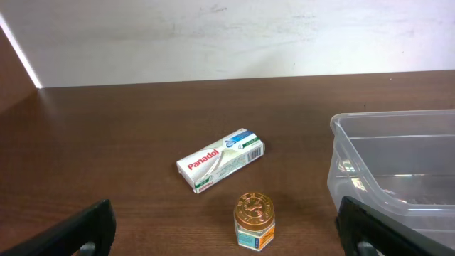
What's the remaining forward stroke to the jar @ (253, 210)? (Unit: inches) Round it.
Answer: The jar @ (253, 210): 4 inches.
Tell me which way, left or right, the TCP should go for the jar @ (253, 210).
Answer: The jar @ (253, 210)? right.
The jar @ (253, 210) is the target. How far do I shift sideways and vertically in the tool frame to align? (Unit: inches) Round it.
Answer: The gripper should go 1 inch right and 4 inches down.
